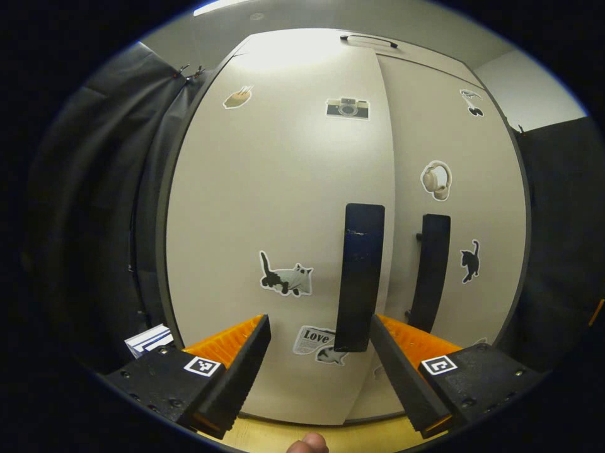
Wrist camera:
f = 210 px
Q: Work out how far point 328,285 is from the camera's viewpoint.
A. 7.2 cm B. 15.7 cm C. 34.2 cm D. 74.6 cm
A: B. 15.7 cm
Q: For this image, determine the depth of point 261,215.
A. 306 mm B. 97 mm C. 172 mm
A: C. 172 mm
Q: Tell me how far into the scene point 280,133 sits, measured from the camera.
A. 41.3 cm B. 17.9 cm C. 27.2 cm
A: B. 17.9 cm
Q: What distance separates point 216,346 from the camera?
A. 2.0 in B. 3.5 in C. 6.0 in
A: B. 3.5 in
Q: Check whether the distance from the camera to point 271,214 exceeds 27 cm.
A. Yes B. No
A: B. No
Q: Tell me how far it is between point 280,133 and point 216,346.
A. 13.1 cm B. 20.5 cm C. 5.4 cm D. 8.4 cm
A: B. 20.5 cm
